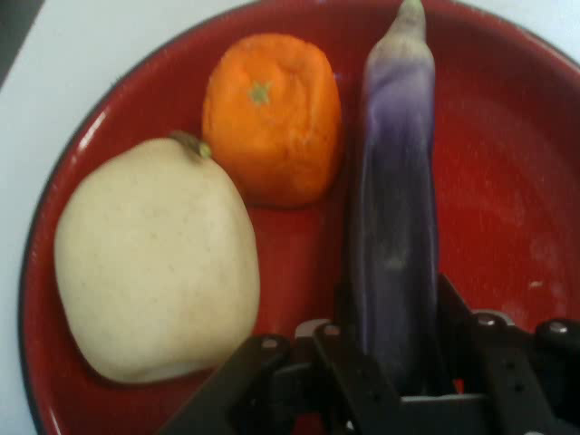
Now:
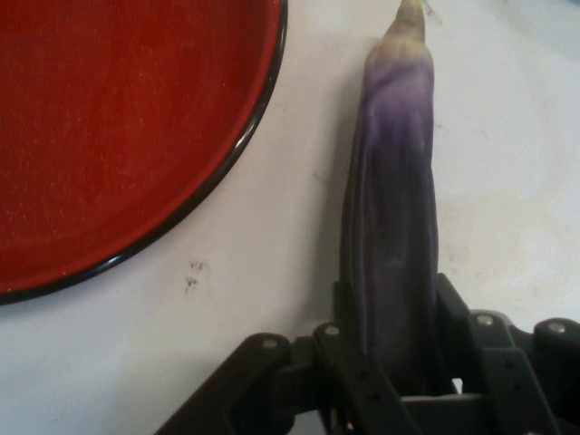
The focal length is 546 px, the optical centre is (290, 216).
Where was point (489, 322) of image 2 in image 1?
on the gripper
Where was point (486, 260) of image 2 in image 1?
out of view
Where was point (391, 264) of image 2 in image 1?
moved
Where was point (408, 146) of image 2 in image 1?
moved
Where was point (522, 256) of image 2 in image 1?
out of view
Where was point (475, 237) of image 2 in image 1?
out of view
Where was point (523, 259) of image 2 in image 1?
out of view
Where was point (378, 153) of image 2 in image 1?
moved
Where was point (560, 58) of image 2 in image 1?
out of view
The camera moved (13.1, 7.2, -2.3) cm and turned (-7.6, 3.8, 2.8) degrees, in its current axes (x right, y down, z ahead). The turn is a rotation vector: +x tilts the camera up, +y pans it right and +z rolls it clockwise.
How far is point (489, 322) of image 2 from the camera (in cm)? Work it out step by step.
In image 1: it moves with the camera, so can't triangulate
Estimated depth ~ 13.8 cm
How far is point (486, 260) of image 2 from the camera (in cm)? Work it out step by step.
In image 1: out of view, so can't triangulate
Estimated depth ~ 22.2 cm
